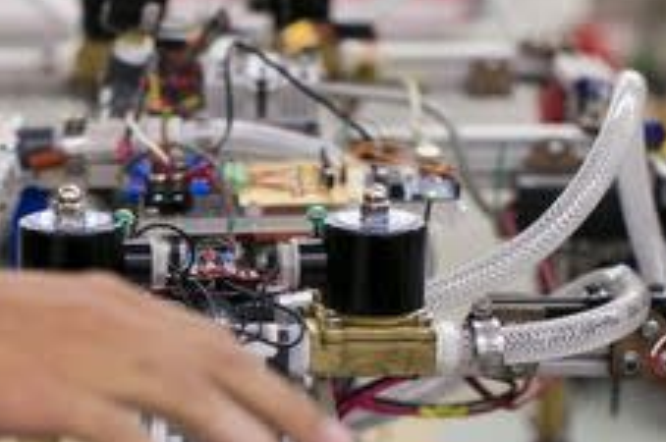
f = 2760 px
- Now find how far the brass fitting at x=369, y=343 is from point x=60, y=243. I need it in m. Answer in a sentence.
- As the crow flies, point x=60, y=243 to the brass fitting at x=369, y=343 is 0.15 m.
- Estimate how far from the lens point x=60, y=243 is. I need it in m. Tell me briefly.
- The depth of point x=60, y=243 is 1.28 m.
- the brass fitting at x=369, y=343 vs point x=98, y=304, which is further away
Answer in a sentence.
- Of the brass fitting at x=369, y=343 and point x=98, y=304, the one with the larger depth is the brass fitting at x=369, y=343.
- Is point x=142, y=22 further back in the scene than point x=293, y=416? Write 1 for yes and 0 for no.
- 1
